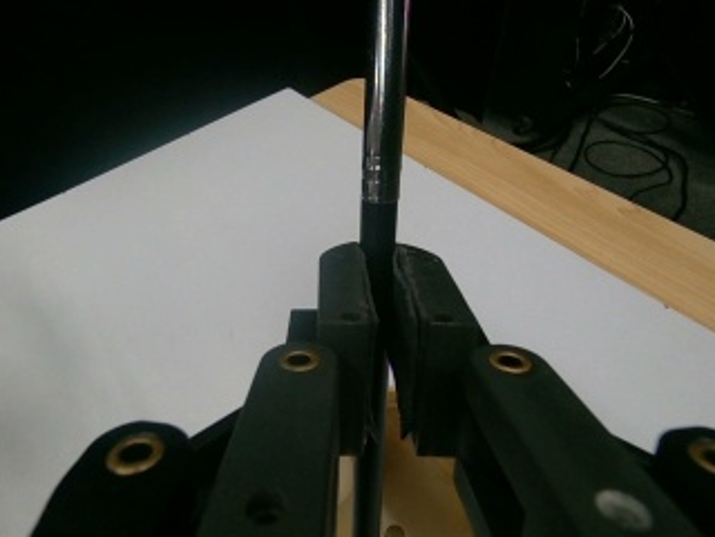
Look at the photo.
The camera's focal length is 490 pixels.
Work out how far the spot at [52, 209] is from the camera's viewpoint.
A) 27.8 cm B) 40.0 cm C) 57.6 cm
B
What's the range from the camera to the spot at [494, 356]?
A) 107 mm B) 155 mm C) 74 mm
C
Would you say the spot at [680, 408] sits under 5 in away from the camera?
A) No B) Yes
A
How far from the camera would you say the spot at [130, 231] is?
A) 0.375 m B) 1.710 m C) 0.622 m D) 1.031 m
A
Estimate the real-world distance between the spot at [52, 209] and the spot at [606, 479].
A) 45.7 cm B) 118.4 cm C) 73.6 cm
A
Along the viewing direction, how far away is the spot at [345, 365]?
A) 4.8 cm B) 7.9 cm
B
